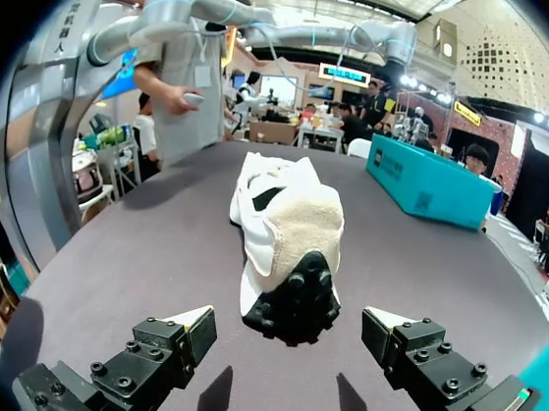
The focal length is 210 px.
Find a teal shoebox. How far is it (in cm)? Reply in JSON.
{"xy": [429, 185], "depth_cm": 37.5}
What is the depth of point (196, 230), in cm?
27.8
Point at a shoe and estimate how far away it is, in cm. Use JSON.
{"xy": [290, 215], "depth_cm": 12.8}
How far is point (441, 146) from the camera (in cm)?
375.8
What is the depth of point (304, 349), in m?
0.156
